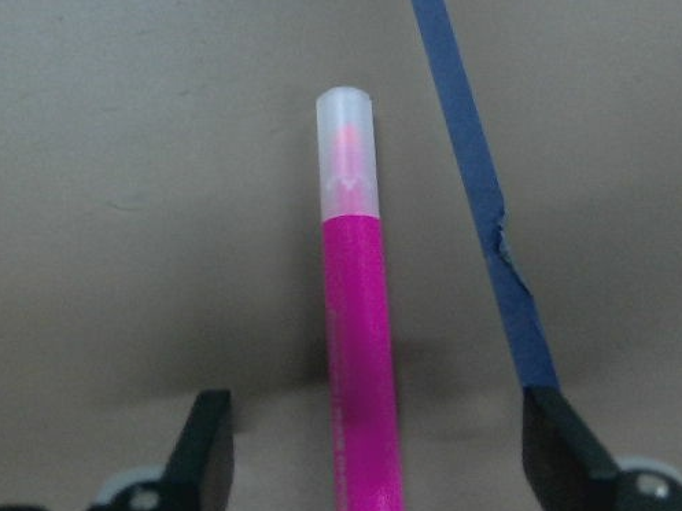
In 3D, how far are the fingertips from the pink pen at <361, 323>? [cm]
2.5 cm.
